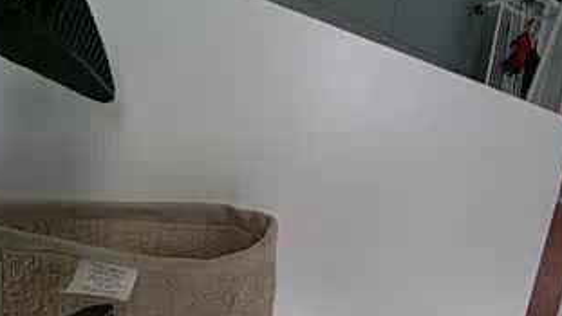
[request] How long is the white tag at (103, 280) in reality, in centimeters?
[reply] ~2.9 cm.
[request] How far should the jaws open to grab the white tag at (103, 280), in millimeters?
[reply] ~16 mm.
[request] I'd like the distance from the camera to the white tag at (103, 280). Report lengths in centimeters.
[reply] ~20.2 cm.
